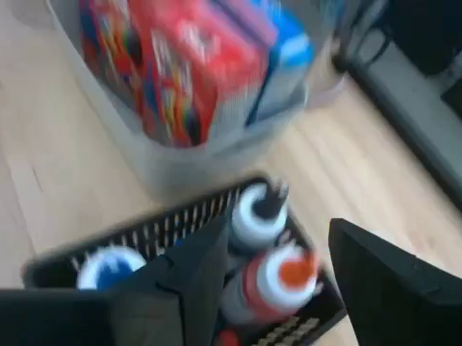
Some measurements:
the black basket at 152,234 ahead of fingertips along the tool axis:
2.9 inches
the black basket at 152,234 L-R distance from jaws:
2.9 inches left
